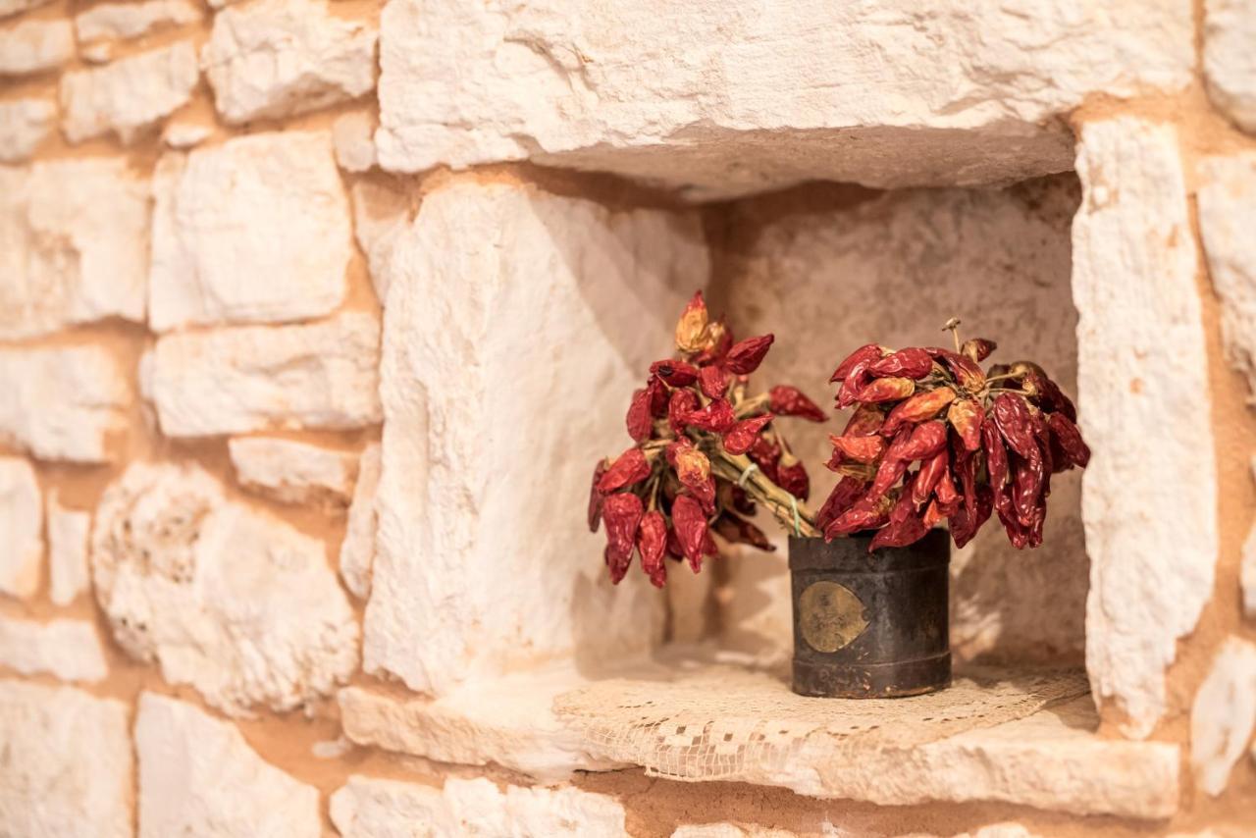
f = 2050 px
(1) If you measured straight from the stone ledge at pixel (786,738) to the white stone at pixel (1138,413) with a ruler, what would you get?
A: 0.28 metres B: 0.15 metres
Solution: A
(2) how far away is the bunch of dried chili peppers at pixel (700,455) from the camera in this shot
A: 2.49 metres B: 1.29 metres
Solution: B
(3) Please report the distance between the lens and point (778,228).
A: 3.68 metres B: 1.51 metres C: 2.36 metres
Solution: B
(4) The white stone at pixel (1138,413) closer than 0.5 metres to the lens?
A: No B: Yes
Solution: A
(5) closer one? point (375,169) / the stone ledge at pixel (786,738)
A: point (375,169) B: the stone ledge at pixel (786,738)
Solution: B
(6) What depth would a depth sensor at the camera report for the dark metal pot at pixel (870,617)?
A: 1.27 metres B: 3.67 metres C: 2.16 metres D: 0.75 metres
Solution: A
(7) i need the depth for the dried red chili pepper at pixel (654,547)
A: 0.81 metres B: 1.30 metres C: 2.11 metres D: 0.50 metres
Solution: B
